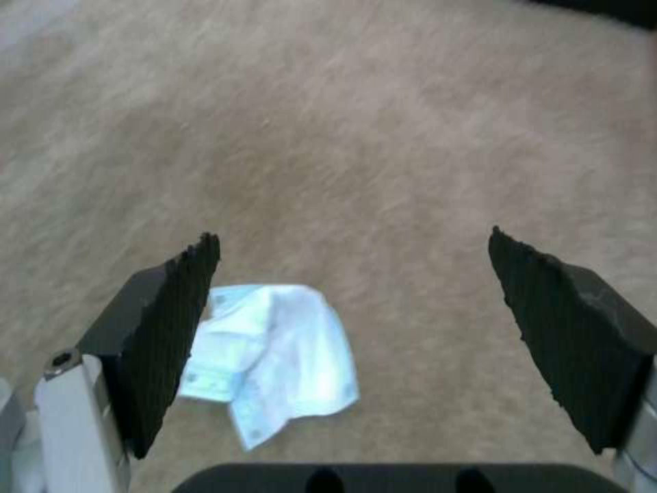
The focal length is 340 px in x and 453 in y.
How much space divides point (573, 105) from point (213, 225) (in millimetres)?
433

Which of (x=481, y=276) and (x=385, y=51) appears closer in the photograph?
(x=481, y=276)

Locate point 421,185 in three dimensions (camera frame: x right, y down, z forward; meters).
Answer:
(0.096, -0.049, 0.352)

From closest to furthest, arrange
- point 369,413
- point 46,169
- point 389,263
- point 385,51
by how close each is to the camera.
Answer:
point 369,413, point 389,263, point 46,169, point 385,51

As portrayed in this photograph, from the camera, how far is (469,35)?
0.479 m

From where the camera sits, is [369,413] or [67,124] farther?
[67,124]

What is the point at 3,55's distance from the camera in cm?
49.0

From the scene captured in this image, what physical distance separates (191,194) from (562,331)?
348 millimetres

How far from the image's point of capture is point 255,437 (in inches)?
9.29

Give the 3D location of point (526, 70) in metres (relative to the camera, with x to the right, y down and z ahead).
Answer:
(0.259, -0.175, 0.438)

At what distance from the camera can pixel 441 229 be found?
12.83 inches

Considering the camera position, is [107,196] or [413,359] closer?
[413,359]

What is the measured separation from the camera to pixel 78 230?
340 mm

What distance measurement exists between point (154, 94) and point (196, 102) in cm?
6.3

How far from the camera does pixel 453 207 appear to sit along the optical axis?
0.338m

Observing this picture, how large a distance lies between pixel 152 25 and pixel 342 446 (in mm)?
544

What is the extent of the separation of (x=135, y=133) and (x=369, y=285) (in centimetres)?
32.1

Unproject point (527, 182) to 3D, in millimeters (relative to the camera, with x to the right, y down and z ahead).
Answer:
(207, -51, 350)

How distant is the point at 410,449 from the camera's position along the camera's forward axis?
0.782ft

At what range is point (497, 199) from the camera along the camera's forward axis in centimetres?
34.0

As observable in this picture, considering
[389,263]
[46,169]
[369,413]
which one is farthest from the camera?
[46,169]

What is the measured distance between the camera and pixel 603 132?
0.380 metres

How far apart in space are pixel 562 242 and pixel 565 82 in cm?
20.5
